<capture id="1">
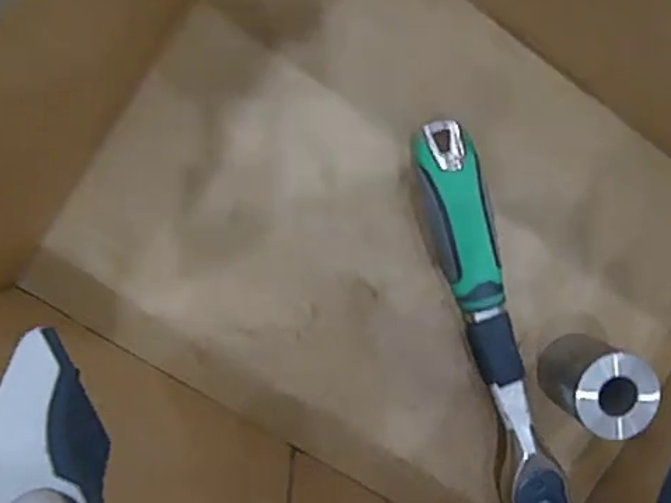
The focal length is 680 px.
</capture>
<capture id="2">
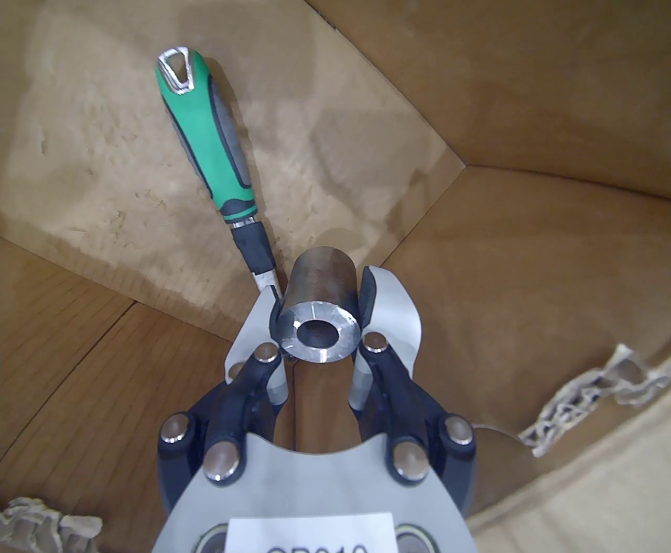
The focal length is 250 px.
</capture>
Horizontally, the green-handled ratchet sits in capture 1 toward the right.
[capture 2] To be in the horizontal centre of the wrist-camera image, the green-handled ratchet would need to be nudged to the right.
